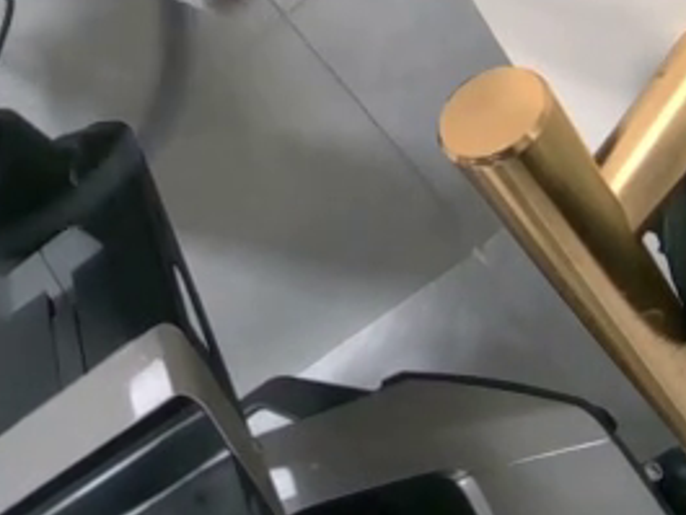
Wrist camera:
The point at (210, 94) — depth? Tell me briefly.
It's roughly 71.3 centimetres from the lens.
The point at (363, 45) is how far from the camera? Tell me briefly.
It's roughly 71.5 centimetres from the lens.
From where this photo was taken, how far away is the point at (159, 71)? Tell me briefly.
Roughly 67.9 centimetres from the viewpoint.
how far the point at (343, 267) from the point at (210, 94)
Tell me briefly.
Roughly 27.4 centimetres in a straight line.
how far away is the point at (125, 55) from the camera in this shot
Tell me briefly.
Its depth is about 65.9 centimetres.
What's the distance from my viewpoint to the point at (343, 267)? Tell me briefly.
Its depth is about 91.4 centimetres.
